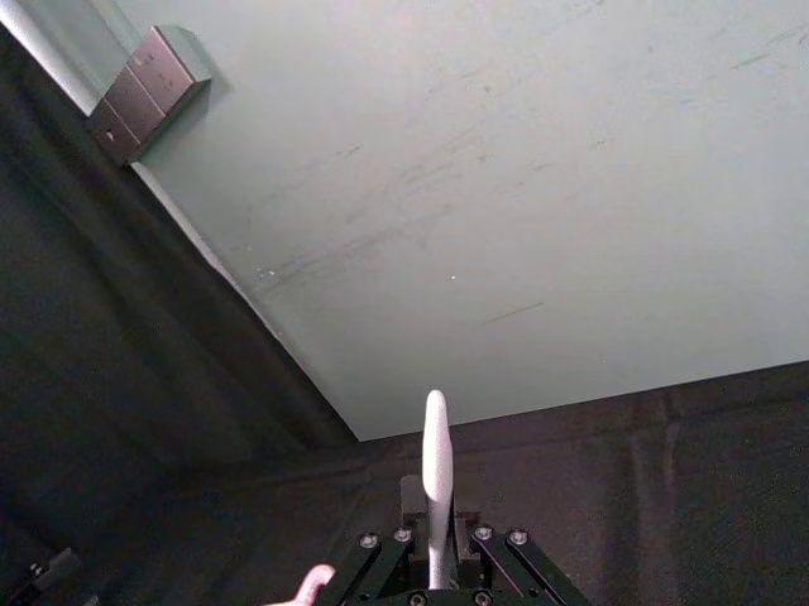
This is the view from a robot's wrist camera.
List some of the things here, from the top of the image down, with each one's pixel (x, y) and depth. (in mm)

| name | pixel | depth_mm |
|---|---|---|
| black curtain | [128, 362] | 887 |
| black curtain | [697, 494] | 296 |

